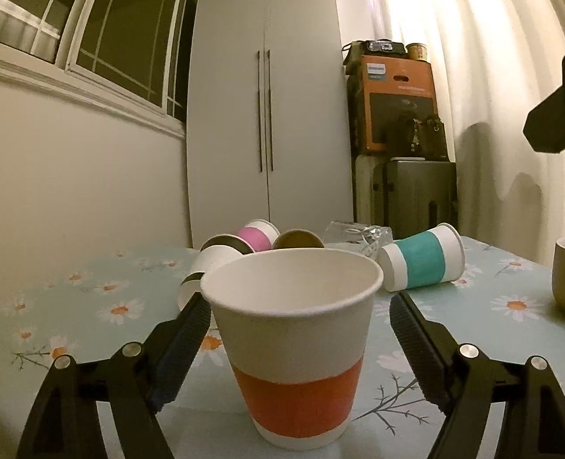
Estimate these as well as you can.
the depth at the worktop at <476, 326> (cm)?
The depth is 18.2 centimeters.
Pixel <498, 75> closer than the orange-banded paper cup at <296, 344>? Reply YES or NO.
NO
For my depth test, please say which of pixel <452, 309> and pixel <300, 292> is the farther object.
Pixel <452, 309> sits farther back.
Which is further off, pixel <277, 359> or pixel <212, 74>?
Pixel <212, 74>, by depth.
How far back from the lens is pixel <315, 427> (cm)?
Roughly 9.6 centimeters.
i need the depth for pixel <185, 6>
In cm, please.
Somewhere near 134.8 centimeters.
If you measured straight from the worktop at <476, 326> to the orange-banded paper cup at <296, 344> with a ruler, what would you get (cm)?
Estimated: 20.0 centimeters.
Calculate the distance from pixel <498, 75> to pixel <185, 6>. In cm, please.
That's roughly 194.3 centimeters.
